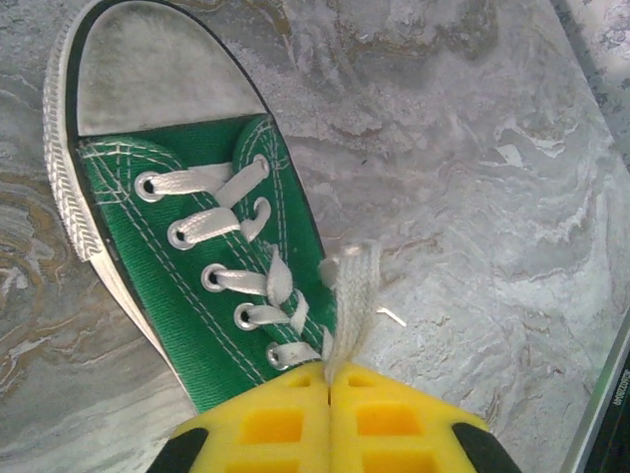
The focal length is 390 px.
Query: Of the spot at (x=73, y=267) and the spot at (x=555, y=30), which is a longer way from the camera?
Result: the spot at (x=555, y=30)
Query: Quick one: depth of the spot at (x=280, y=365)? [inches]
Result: 5 inches
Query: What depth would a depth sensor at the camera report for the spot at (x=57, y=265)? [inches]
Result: 5 inches
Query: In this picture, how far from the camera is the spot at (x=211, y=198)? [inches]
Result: 5 inches
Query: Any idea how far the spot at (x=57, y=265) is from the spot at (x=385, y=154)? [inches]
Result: 7 inches
